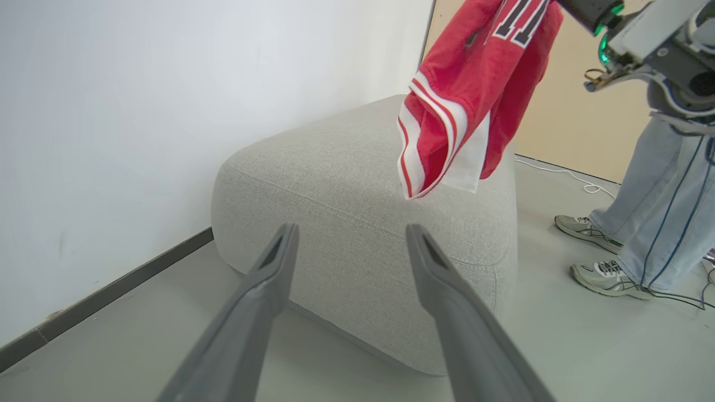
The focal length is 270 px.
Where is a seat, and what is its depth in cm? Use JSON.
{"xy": [346, 185], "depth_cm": 44.3}
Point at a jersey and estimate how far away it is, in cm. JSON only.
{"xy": [475, 95], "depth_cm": 19.9}
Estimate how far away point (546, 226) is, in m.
1.134
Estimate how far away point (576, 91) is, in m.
1.550
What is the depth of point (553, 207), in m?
1.290
